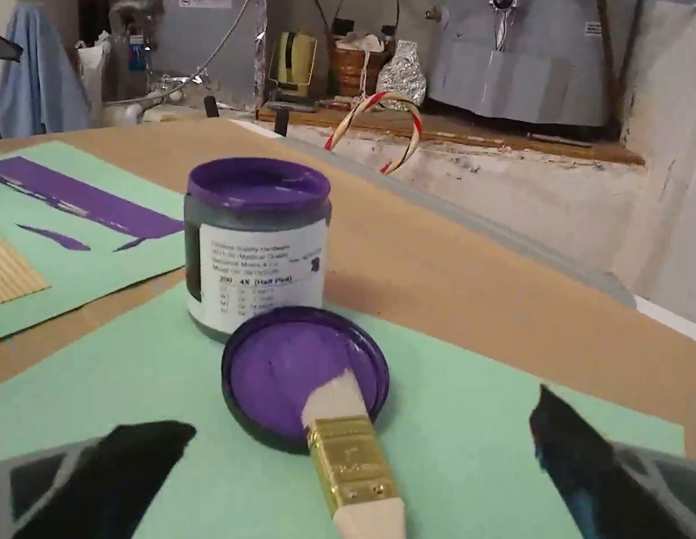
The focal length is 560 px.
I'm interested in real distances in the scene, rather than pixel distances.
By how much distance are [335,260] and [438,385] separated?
0.14 metres

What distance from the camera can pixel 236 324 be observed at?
27.1cm

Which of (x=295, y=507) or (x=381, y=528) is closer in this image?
(x=381, y=528)

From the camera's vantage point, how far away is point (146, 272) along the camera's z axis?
1.089ft

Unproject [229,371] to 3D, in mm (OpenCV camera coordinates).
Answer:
(-50, 42, 235)

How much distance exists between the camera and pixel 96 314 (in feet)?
0.95

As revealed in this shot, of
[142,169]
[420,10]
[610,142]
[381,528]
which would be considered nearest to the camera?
[381,528]

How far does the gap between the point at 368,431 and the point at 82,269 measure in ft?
0.69

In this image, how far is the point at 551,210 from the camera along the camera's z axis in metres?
1.62

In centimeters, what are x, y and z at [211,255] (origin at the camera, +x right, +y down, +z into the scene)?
(-6.3, -0.7, 25.8)

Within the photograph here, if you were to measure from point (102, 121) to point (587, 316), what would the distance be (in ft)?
4.87

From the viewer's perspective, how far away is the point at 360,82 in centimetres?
176.2

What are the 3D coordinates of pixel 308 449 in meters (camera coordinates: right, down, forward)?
(-0.016, 0.071, 0.218)

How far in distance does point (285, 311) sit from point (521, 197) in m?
1.47

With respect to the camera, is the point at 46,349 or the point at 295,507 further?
the point at 46,349

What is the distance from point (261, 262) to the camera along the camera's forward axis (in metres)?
0.26

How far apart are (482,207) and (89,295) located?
144.7cm

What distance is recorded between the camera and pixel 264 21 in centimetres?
157.7

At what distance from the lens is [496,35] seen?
151.4 cm

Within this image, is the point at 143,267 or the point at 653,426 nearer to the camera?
the point at 653,426

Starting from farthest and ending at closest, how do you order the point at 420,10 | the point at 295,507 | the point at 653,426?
the point at 420,10
the point at 653,426
the point at 295,507

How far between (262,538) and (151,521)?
38mm

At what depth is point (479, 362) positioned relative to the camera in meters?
0.29
